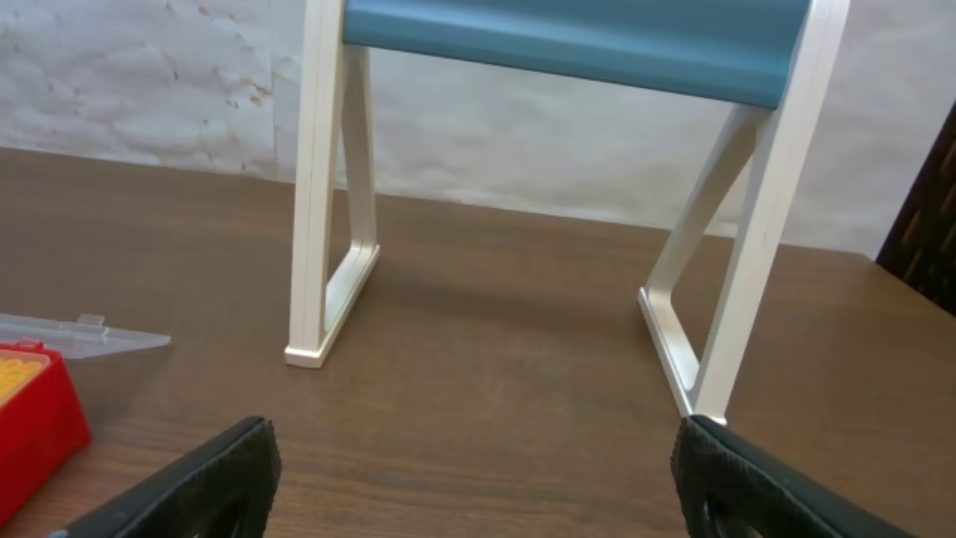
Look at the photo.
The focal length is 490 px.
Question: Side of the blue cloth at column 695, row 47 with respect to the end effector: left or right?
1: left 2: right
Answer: 2: right

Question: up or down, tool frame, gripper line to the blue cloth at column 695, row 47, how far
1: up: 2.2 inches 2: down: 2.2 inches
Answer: 1: up: 2.2 inches

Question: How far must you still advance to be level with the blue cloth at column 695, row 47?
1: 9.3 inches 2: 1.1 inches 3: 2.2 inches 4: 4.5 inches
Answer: 1: 9.3 inches

